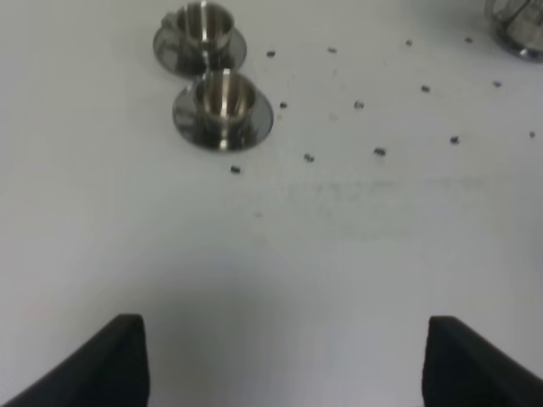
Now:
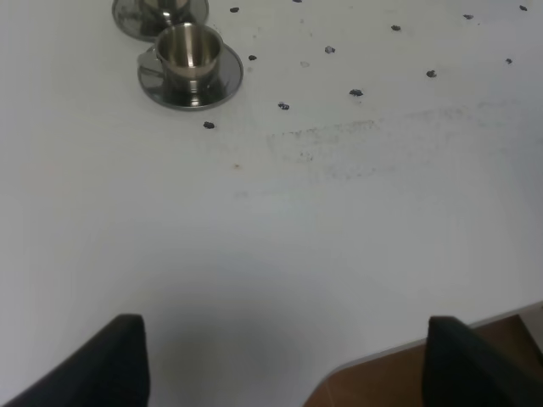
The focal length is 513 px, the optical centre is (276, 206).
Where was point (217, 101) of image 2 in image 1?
[246, 146]
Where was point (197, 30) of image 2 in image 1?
[234, 80]
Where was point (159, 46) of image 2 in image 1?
[196, 91]
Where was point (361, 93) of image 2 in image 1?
[385, 153]
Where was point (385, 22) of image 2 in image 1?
[416, 81]
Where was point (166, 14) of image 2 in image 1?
[206, 55]
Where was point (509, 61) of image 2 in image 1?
[532, 135]
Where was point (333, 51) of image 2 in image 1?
[362, 106]
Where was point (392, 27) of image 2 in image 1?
[421, 87]
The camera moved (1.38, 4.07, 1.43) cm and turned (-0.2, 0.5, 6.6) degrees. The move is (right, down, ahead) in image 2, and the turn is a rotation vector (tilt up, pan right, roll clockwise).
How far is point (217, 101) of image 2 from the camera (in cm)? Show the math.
In image 1: (246, 146)
Lens distortion: small
With the camera's turn undone = (246, 146) rotated by (0.2, -0.5, -6.6) degrees = (235, 148)
Shift in y = 148 − 101 = 47 px
Pixels from centre = 148 − 206 = -58 px
Depth = (focal length × move down − pixels from centre × move ahead) ÷ shift = (513 × 4.07 − (-58) × 1.43) ÷ 47 = (2087.91 − (-82.94)) ÷ 47 = 2170.85 ÷ 47 = 46.2 cm
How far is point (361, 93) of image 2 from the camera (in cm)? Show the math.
In image 1: (385, 153)
Lens distortion: small
With the camera's turn undone = (385, 153) rotated by (0.2, -0.5, -6.6) degrees = (373, 139)
Shift in y = 139 − 93 = 46 px
Pixels from centre = 139 − 206 = -67 px
Depth = (focal length × move down − pixels from centre × move ahead) ÷ shift = (513 × 4.07 − (-67) × 1.43) ÷ 46 = (2087.91 − (-95.81)) ÷ 46 = 2183.72 ÷ 46 = 47.5 cm
